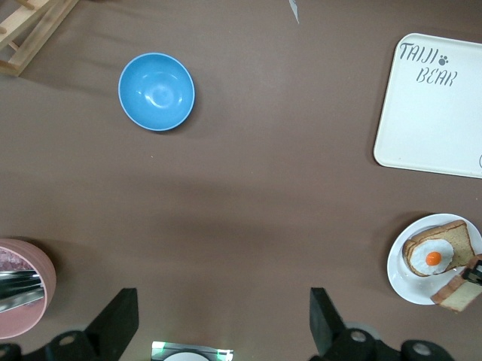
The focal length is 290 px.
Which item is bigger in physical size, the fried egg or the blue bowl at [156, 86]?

the blue bowl

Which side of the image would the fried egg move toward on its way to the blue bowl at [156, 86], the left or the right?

left

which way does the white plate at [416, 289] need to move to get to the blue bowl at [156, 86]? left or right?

left

